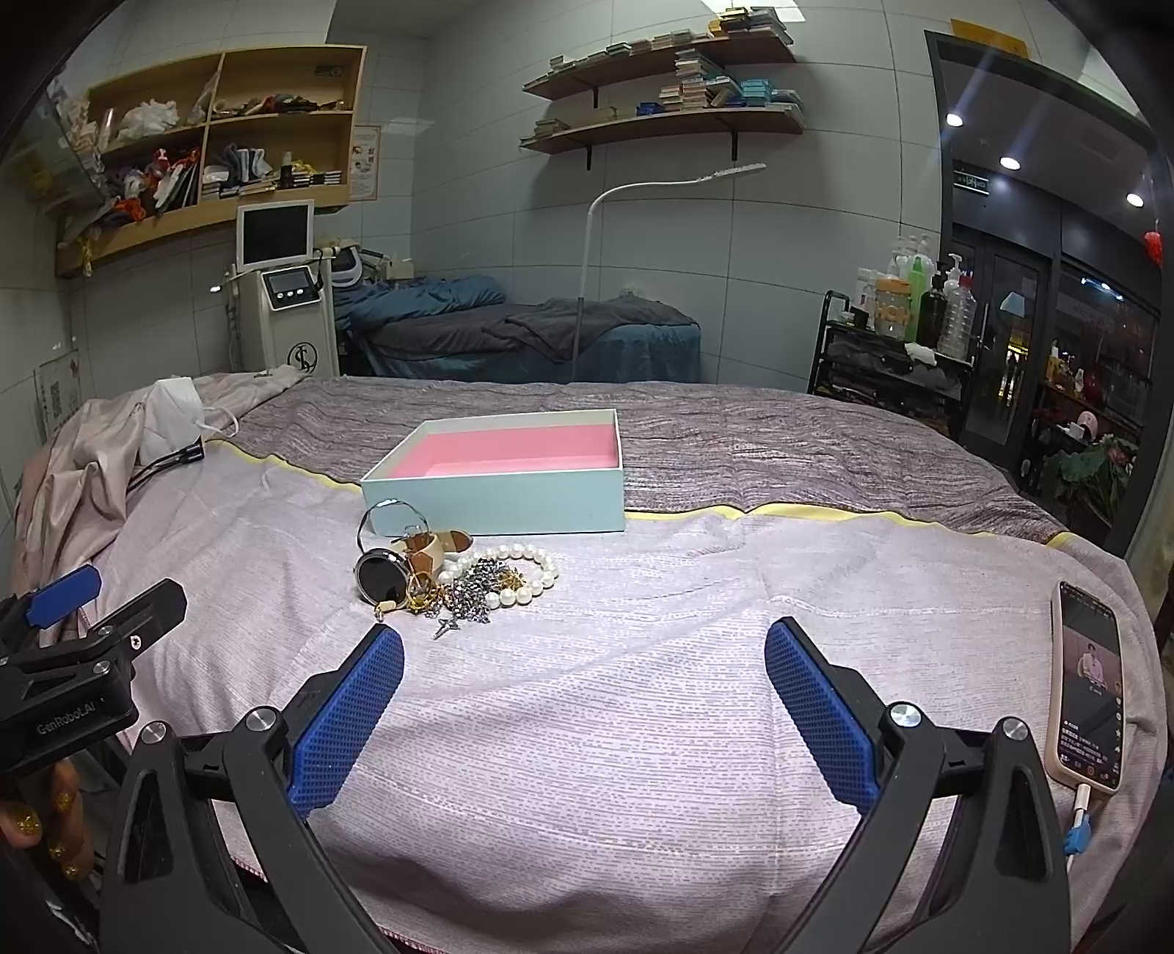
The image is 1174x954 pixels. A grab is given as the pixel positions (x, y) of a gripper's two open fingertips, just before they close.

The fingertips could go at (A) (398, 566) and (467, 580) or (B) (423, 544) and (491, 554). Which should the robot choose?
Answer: A

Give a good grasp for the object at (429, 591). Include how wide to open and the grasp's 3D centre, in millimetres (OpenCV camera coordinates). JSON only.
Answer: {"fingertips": [[434, 603], [478, 543]], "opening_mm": 64, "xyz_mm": [-81, 48, 274]}

